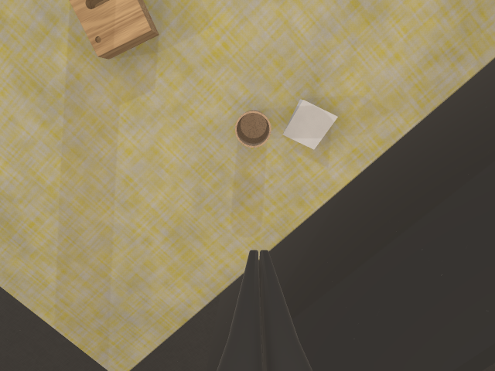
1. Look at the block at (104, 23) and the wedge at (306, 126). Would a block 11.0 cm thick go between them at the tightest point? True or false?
true
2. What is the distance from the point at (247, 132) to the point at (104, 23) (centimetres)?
approx. 20.0 cm
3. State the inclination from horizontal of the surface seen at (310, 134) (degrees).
approx. 32 degrees
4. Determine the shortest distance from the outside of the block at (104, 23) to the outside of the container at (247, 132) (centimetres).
approx. 13.5 cm
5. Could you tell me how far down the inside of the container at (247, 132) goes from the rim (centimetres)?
approx. 5.4 cm
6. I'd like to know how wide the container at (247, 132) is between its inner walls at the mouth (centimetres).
approx. 3.6 cm
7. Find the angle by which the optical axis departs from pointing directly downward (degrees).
approx. 15 degrees
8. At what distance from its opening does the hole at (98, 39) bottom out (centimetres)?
approx. 0.4 cm
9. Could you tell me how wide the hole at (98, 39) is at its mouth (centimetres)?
approx. 0.7 cm
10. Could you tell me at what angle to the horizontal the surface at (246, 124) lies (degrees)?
approx. 0 degrees
